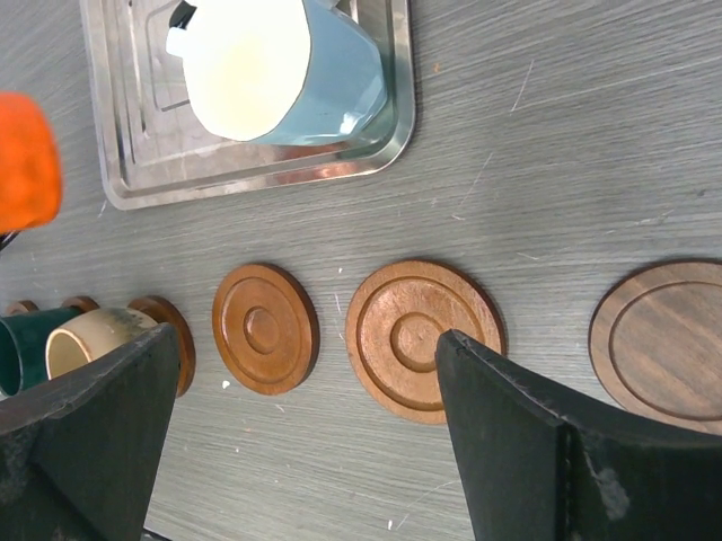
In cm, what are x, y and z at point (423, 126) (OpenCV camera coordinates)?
(3.9, -9.1, 31.3)

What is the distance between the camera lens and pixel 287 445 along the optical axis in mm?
411

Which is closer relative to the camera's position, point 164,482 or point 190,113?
point 190,113

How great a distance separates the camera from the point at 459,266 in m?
0.31

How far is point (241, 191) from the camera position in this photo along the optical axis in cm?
39.2

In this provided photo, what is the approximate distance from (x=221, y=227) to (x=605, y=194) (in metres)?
0.29

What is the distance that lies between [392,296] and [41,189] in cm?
22.8

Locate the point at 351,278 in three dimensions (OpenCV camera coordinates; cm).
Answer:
(-0.8, 0.6, 35.6)

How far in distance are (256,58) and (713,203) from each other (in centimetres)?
22.9

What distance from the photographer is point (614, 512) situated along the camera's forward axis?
64 mm

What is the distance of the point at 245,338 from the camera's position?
16.01 inches

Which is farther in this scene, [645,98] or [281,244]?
[281,244]

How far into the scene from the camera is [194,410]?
1.543 feet

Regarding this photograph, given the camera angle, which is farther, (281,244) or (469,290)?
(281,244)

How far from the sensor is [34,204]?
0.27 metres

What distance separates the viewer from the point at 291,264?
1.254 ft

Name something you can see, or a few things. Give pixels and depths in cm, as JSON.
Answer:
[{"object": "dark green cup", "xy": [25, 349], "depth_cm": 46.2}]

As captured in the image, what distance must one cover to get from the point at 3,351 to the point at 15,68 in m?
0.35
